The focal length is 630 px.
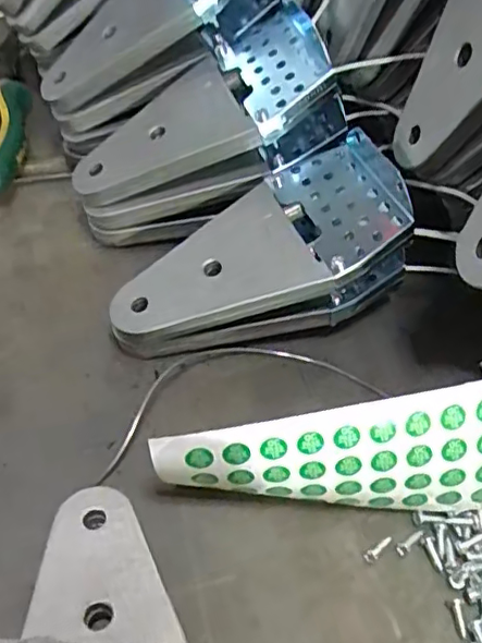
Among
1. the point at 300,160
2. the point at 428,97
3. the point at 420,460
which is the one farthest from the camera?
the point at 300,160

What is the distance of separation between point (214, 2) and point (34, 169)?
142mm

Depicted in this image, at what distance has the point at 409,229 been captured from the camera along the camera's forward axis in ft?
0.91

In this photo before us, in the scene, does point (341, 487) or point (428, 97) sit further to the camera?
point (428, 97)

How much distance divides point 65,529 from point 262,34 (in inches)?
10.06

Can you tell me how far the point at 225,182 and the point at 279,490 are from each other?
16.0cm

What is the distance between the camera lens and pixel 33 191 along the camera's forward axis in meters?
0.37

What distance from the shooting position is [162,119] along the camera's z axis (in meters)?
0.33

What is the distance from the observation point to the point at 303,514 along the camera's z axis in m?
0.25

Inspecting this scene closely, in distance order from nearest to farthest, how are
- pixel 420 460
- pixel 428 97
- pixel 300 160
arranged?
1. pixel 420 460
2. pixel 428 97
3. pixel 300 160

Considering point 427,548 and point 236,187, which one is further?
point 236,187

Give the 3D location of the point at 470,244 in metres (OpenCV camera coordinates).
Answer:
(0.086, -0.029, 0.235)

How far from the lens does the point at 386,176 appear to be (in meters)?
0.29

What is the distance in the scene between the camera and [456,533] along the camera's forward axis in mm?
246

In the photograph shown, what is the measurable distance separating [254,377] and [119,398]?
6.4 cm

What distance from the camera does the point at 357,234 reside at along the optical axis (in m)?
0.28

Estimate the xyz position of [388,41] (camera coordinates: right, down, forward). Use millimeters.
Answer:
(70, -131, 300)

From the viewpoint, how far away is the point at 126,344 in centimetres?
29.1

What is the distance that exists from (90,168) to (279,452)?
188 mm

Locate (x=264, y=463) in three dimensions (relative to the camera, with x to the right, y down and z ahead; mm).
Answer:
(8, 50, 222)

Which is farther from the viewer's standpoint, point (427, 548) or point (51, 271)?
point (51, 271)

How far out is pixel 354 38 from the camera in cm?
29.7
